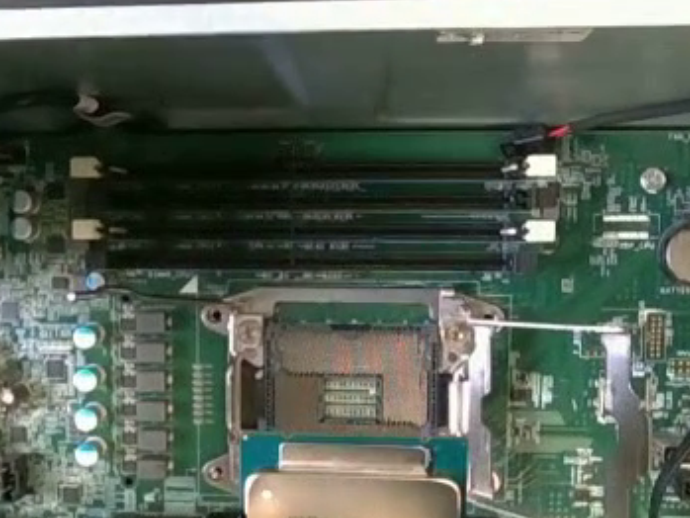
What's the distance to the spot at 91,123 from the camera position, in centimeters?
26.2

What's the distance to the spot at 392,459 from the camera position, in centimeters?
14.4

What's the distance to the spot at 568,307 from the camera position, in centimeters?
27.2

